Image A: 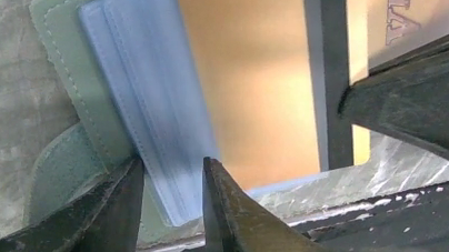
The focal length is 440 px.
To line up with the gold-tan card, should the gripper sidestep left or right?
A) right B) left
A
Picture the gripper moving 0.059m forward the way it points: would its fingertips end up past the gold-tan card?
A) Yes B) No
A
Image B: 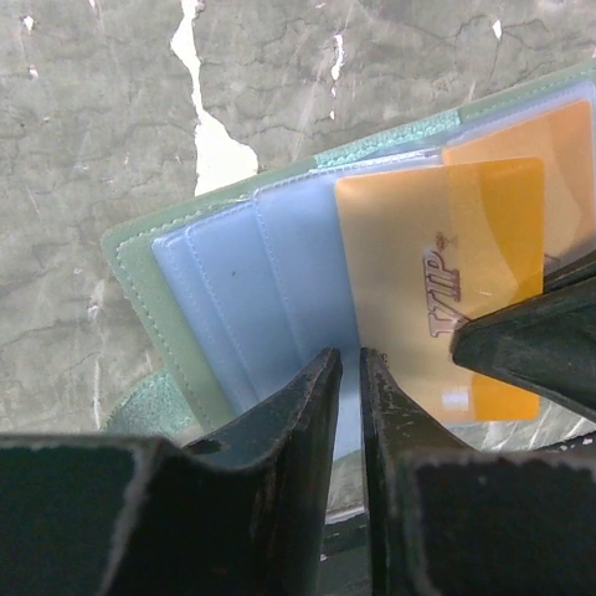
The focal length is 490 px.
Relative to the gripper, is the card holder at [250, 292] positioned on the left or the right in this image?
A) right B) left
B
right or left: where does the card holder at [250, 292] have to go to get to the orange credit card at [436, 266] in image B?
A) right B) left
A
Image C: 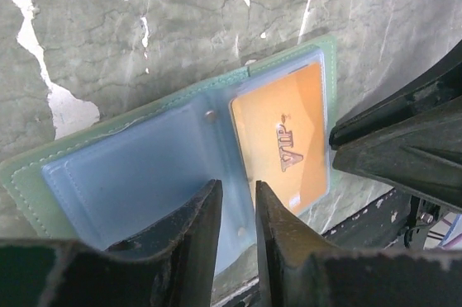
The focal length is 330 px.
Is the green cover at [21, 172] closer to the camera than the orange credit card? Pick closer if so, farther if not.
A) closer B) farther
A
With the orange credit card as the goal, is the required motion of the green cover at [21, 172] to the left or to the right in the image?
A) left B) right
B
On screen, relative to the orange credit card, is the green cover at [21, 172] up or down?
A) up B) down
B
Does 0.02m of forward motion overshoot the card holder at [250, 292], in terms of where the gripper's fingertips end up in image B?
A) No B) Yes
B
